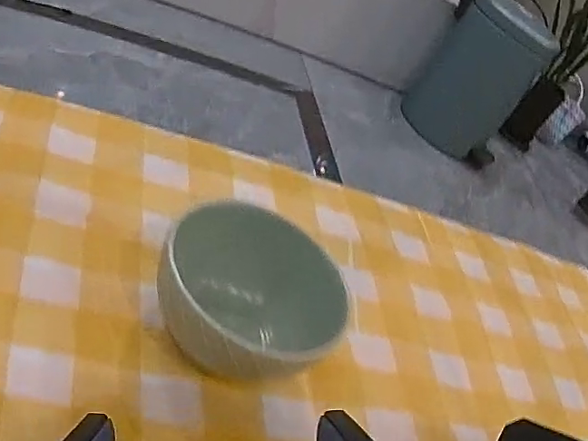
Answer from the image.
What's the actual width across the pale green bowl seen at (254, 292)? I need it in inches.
3.5
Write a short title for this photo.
Green bowl on checked tablecloth
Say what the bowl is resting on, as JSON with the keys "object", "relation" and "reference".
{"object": "bowl", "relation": "on", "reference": "yellow and white checked cloth"}
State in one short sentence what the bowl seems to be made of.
The bowl seems to be made of glazed ceramic.
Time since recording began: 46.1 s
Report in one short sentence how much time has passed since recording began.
46.1 s have passed since recording began.
